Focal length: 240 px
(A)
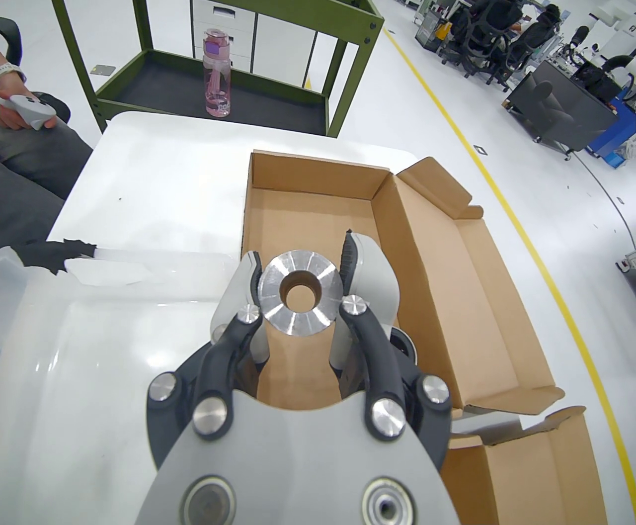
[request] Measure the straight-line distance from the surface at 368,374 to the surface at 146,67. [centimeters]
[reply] That's roughly 113.2 cm.
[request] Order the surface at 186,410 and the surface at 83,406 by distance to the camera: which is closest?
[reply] It looks like the surface at 186,410 is nearer.
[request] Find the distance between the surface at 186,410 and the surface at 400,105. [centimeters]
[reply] Around 250.5 cm, point to point.
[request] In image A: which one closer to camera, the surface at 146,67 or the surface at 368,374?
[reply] The surface at 368,374, it seems.
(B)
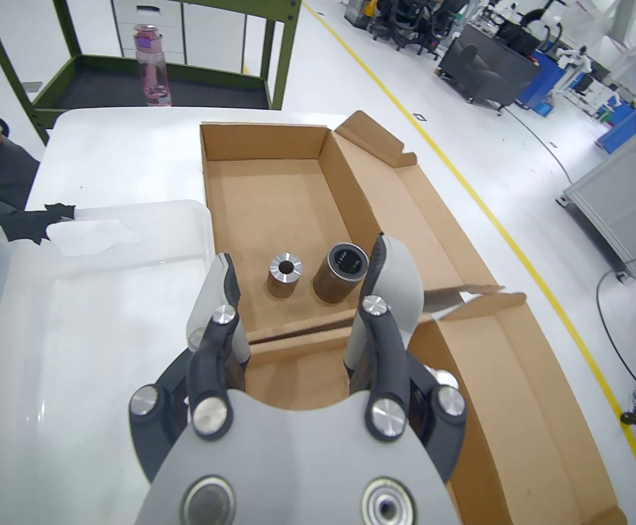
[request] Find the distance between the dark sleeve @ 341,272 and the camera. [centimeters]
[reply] Maybe 26.4 cm.
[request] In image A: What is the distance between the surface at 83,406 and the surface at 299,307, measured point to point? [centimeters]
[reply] My estimate is 23.2 cm.
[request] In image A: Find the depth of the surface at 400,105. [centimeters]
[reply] I'd estimate 201.9 cm.
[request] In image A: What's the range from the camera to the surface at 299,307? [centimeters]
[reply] Estimated at 29.5 cm.
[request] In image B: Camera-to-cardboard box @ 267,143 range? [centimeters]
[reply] I'd say 39.9 cm.
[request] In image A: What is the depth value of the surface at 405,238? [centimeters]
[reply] Its depth is about 31.7 cm.
